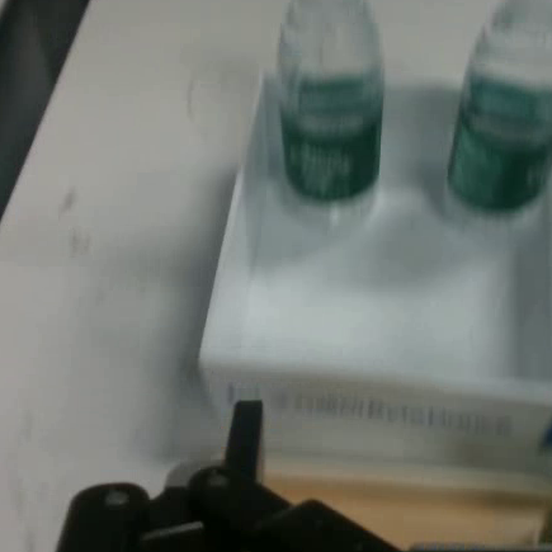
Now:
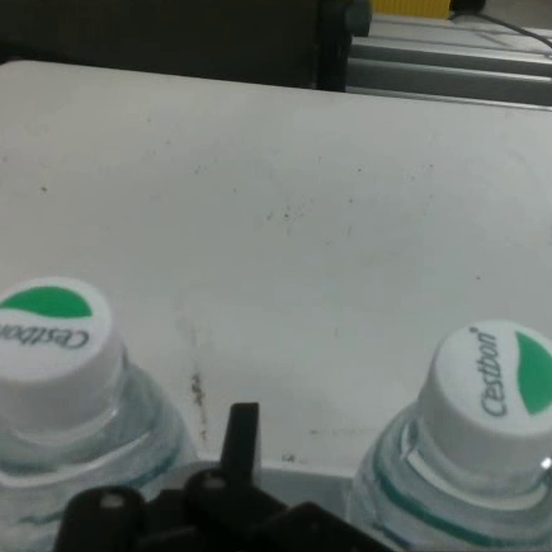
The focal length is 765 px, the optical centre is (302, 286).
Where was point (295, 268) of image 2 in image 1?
[401, 1]
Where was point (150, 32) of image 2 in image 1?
out of view
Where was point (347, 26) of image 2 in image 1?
out of view
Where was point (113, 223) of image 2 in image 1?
out of view
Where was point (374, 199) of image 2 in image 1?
out of view
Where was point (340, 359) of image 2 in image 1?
[438, 59]
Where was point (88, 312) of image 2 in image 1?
out of view
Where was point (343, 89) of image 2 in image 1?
out of view
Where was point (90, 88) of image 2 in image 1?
out of view
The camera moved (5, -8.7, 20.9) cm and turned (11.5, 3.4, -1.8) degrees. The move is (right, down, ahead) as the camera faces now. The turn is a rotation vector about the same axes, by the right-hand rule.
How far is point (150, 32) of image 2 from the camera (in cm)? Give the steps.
Match in image 1: out of view, so can't triangulate
Estimated depth ≈ 62.0 cm
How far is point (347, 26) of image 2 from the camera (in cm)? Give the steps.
Match in image 1: out of view, so can't triangulate
Estimated depth ≈ 56.0 cm
